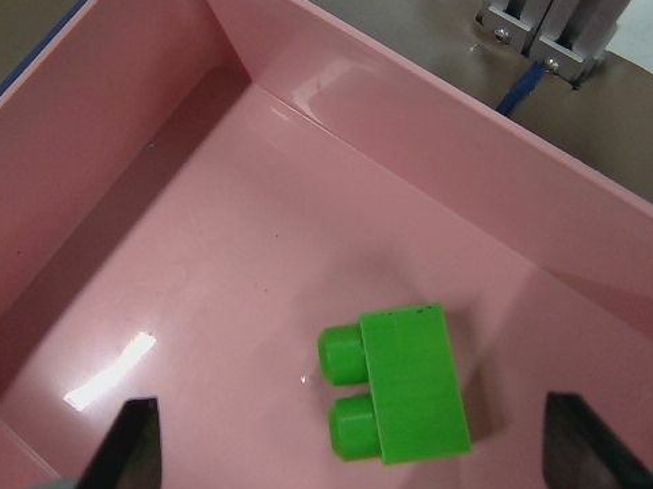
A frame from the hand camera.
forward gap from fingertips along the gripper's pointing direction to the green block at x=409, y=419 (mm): 102
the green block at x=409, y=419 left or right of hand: right
